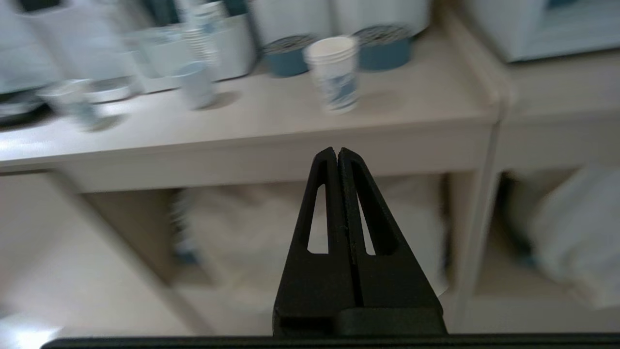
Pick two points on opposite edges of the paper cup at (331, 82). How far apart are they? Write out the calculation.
True size ≈ 11.3 cm
Endpoints: (331, 37), (331, 113)
Size in pixels = 113 - 37 = 76 px
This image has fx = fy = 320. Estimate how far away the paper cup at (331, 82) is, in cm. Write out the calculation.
Distance from the camera = focal length × true size / size in pixels = 320 × 11.3 / 76 = 47.6 cm
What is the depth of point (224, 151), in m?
0.54
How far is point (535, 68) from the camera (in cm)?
48.5
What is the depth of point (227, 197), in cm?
87.8
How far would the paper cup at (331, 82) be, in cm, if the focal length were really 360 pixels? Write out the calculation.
Distance from the camera = focal length × true size / size in pixels = 360 × 11.3 / 76 = 53.5 cm
